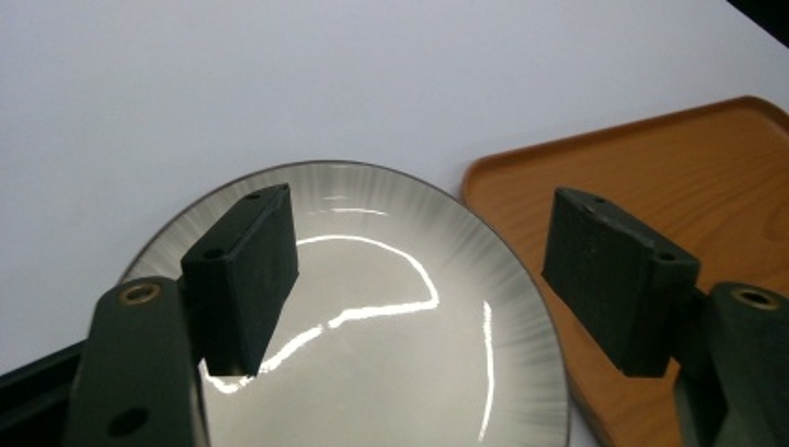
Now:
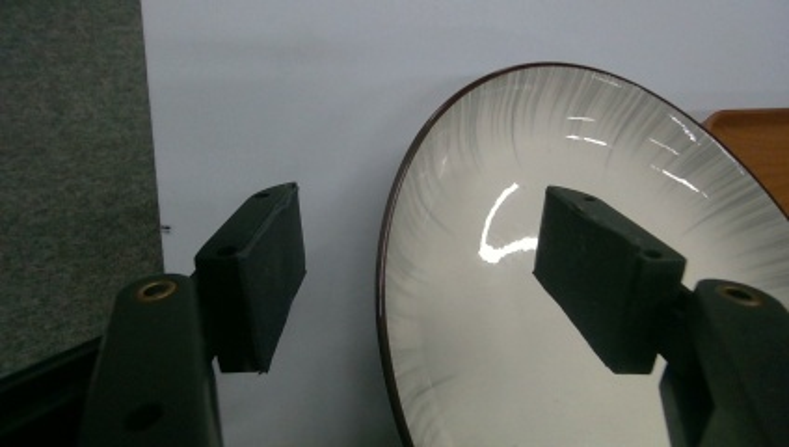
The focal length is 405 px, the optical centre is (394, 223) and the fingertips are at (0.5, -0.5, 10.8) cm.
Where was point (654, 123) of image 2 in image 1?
[391, 188]
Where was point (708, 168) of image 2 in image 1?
[444, 213]
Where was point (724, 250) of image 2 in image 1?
[473, 277]
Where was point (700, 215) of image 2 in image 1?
[450, 251]
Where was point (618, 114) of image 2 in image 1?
[360, 187]
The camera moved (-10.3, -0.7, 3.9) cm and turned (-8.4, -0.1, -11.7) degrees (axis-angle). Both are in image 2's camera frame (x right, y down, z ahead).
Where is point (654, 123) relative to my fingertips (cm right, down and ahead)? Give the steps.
Match in image 1: (391, 188)
Lens distortion: small
With the camera's turn undone = (391, 188) rotated by (8.4, 0.1, 11.7) degrees = (405, 128)
Disparity in x = 405 - 654 = -249 px
Pixels from centre = 405 - 394 = 11 px
Depth = (focal length * move right - pixels from centre * move ahead) / disparity = (405 * (-10.3) - 11 * 3.9) / (-249) = (-4171.5 - 42.9) / (-249) = -4214.4 / (-249) = 16.9 cm
Right of the camera = (x - centre x) * depth / focal length = (654 - 394) * 16.9 / 405 = 10.8 cm
Down from the camera = (y - centre y) * depth / focal length = (123 - 223) * 16.9 / 405 = -4.2 cm
From the fingertips = (right, down, depth) - fingertips = (10.8, -4.2, 16.9) - (0.5, -0.5, 10.8) = (10.3, -3.7, 6.1) cm
Between the fingers? no
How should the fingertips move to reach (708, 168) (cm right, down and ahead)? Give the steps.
Match in image 1: (444, 213)
Lens distortion: small
With the camera's turn undone = (444, 213) rotated by (8.4, 0.1, 11.7) degrees = (452, 164)
Disparity in x = 452 - 708 = -256 px
Pixels from centre = 452 - 394 = 58 px
Depth = (focal length * move right - pixels from centre * move ahead) / disparity = (405 * (-10.3) - 58 * 3.9) / (-256) = (-4171.5 - 226.2) / (-256) = -4397.7 / (-256) = 17.2 cm
Right of the camera ≈ 13.5 cm
Down from the camera ≈ -2.4 cm
From the fingertips = (right, down, depth) - fingertips = (13.5, -2.4, 17.2) - (0.5, -0.5, 10.8) = (13.0, -1.9, 6.4) cm
Between the fingers? no
